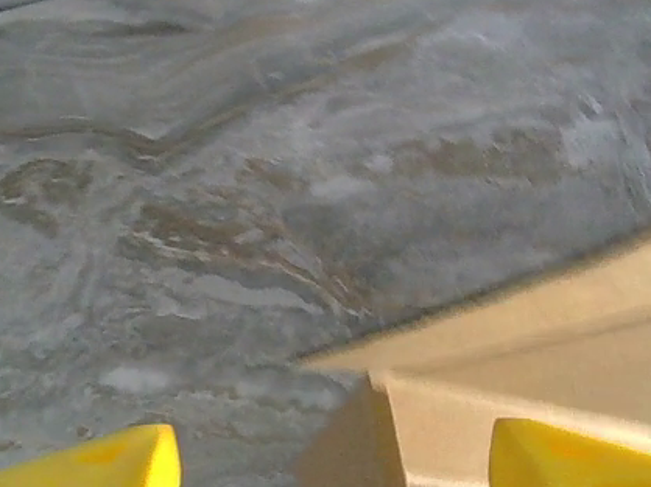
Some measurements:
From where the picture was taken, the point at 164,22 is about 39 cm away.
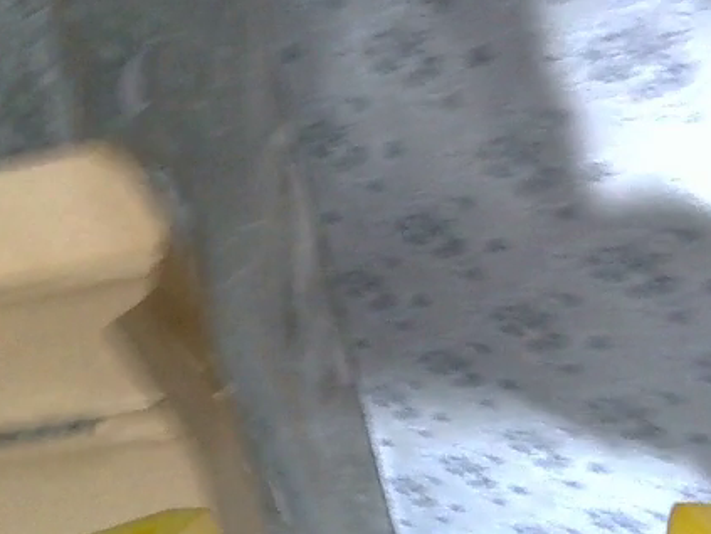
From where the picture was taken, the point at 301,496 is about 54 cm away.
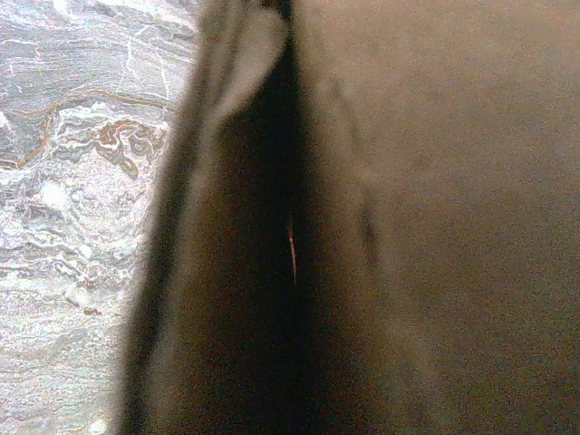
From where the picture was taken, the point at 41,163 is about 26 cm away.
